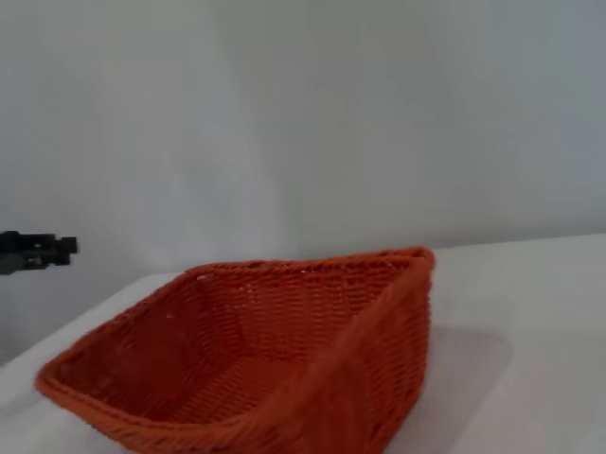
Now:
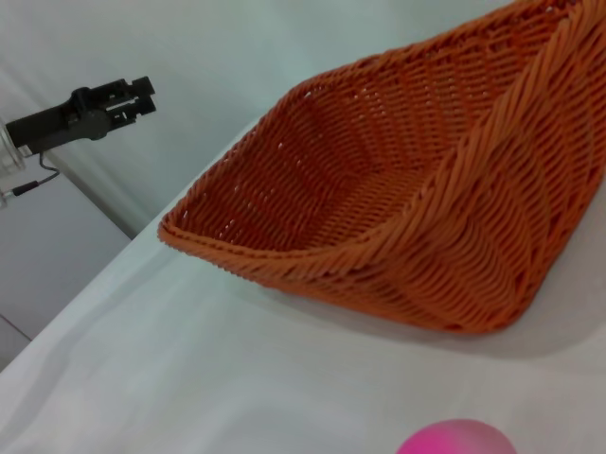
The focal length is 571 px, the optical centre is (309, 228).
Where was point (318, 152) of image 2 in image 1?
[201, 328]
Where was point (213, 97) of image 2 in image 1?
[107, 247]
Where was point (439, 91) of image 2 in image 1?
[309, 301]
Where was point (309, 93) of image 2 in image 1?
[202, 276]
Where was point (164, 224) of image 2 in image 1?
[43, 373]
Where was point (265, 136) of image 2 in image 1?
[157, 306]
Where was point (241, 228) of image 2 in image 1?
[117, 387]
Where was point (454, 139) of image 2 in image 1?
[314, 342]
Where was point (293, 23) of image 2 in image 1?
[199, 204]
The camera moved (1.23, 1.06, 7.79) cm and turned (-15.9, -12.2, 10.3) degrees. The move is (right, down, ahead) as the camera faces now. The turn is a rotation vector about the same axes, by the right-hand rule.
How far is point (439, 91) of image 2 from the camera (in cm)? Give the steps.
Same point in image 1: (309, 301)
Lens distortion: small
Without the rotation = (309, 301) rotated by (15.9, 12.2, -10.3) degrees = (432, 129)
Shift in y = 129 - 91 = 38 px
Pixels from centre = 129 - 228 = -99 px
Depth = (focal length * move down - pixels from centre * move ahead) / shift = (571 * 1.06 - (-99) * 7.79) / 38 = (605.26 - (-771.21)) / 38 = 1376.47 / 38 = 36.2 cm
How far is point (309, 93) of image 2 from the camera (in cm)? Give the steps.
Same point in image 1: (202, 276)
Lens distortion: small
Without the rotation = (202, 276) rotated by (15.9, 12.2, -10.3) degrees = (320, 124)
Shift in y = 124 - 93 = 31 px
Pixels from centre = 124 - 228 = -104 px
Depth = (focal length * move down - pixels from centre * move ahead) / shift = (571 * 1.06 - (-104) * 7.79) / 31 = (605.26 - (-810.16)) / 31 = 1415.42 / 31 = 45.7 cm
